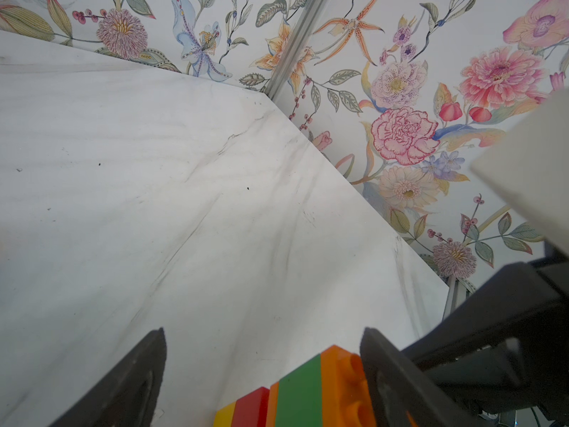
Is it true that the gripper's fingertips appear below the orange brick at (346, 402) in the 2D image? No
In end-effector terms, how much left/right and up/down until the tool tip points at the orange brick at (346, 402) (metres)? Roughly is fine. Right by 0.03m, then down by 0.01m
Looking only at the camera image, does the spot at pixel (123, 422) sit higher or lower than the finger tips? Lower
